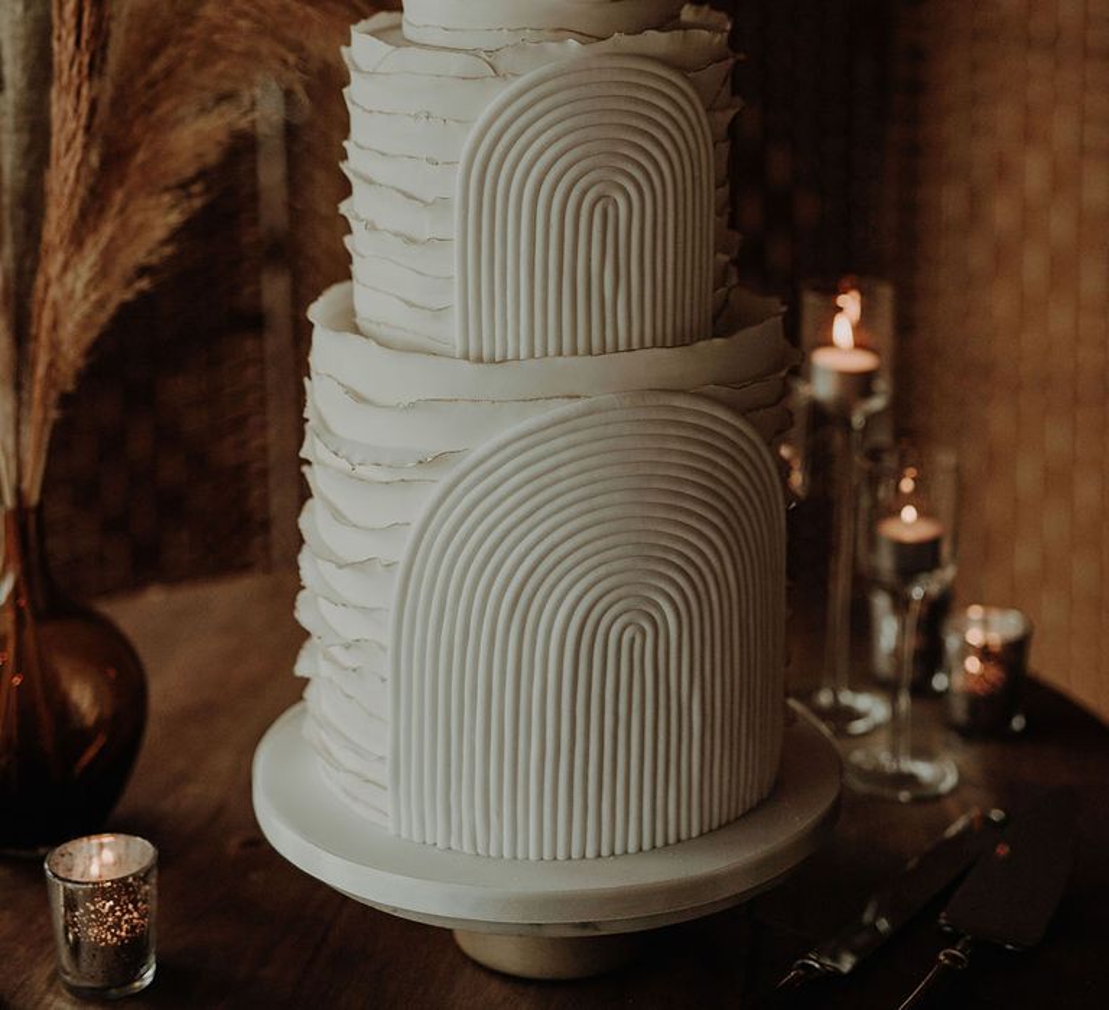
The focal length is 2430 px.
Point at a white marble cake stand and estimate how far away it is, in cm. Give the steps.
Position in the image: (543, 893)
Edges: (270, 841), (803, 859)
Span in pixels = √((803 − 270)² + (859 − 841)²) = 533 px
Real span ≈ 24.1 cm
Depth = focal length × real span / span in pixels = 2430 × 24.1 / 533 = 109.9 cm
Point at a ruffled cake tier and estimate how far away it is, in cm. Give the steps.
Position in the image: (413, 452)
Edges: (296, 668), (742, 292)
Span in pixels = √((742 − 296)² + (668 − 292)²) = 583 px
Real span ≈ 26.4 cm
Depth = focal length × real span / span in pixels = 2430 × 26.4 / 583 = 110.0 cm
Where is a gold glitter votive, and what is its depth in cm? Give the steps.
Position in the image: (104, 914)
Edges: (101, 834), (107, 997)
Span in pixels = √((107 − 101)² + (997 − 834)²) = 163 px
Real span ≈ 7.6 cm
Depth = focal length × real span / span in pixels = 2430 × 7.6 / 163 = 113.3 cm
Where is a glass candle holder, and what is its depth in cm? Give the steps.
Position in the image: (845, 420)
Edges: (845, 277), (845, 732)
Span in pixels = 732 − 277 = 455 px
Real span ≈ 28.0 cm
Depth = focal length × real span / span in pixels = 2430 × 28.0 / 455 = 149.5 cm
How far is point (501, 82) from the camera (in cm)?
105.7
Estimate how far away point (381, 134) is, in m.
1.086
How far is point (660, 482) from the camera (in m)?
1.069
